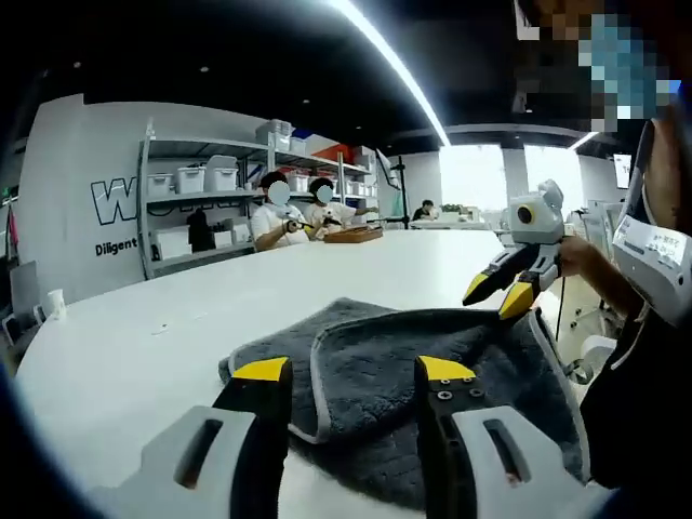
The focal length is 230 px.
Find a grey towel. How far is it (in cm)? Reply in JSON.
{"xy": [351, 351], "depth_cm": 22.1}
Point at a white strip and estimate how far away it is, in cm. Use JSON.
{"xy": [395, 64], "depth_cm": 183.1}
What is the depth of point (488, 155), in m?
4.74
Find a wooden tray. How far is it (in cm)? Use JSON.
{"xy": [357, 235], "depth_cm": 131.3}
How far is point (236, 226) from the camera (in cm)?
248.7
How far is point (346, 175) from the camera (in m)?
4.75
